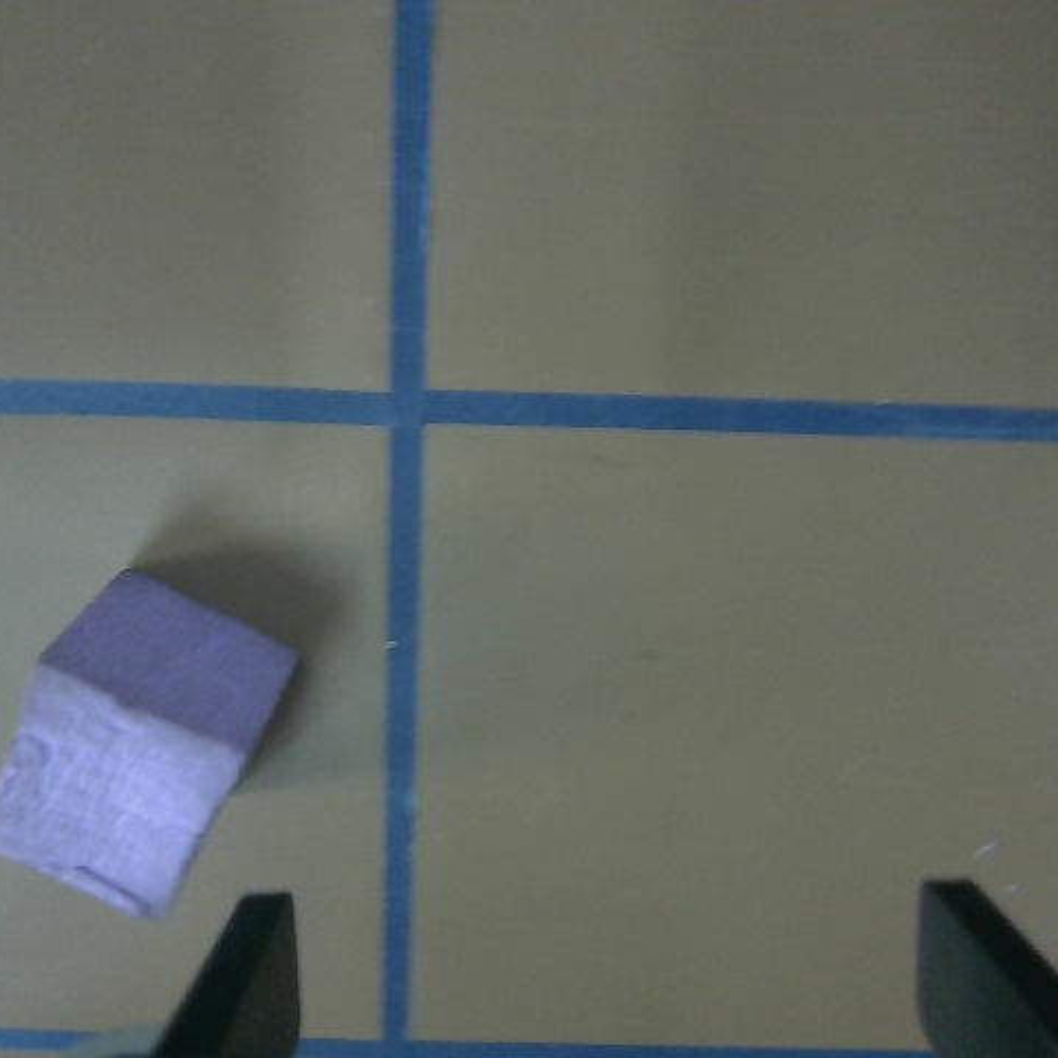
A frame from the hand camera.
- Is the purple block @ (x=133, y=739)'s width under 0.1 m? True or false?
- true
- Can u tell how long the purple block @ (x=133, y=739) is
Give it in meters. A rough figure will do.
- 0.08 m
